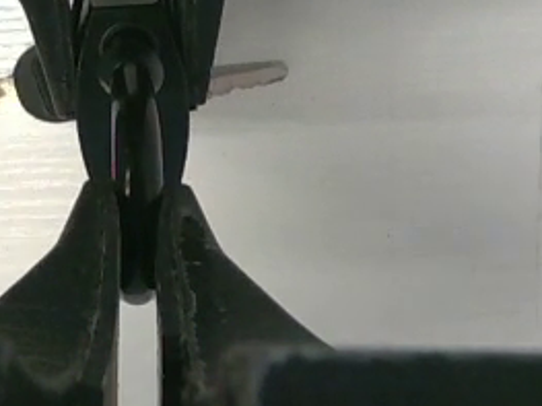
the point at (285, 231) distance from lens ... 27.1cm
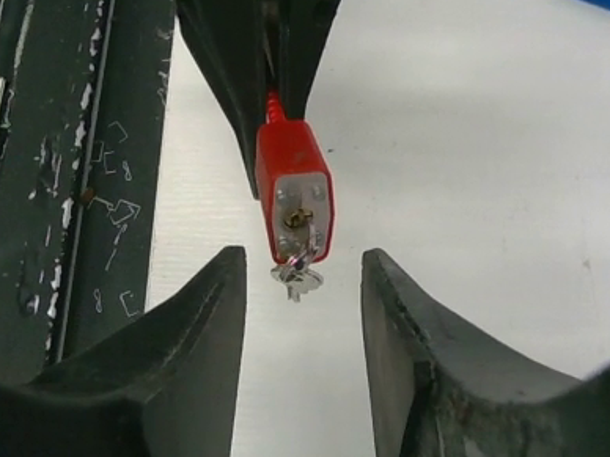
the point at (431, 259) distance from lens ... 33.4cm
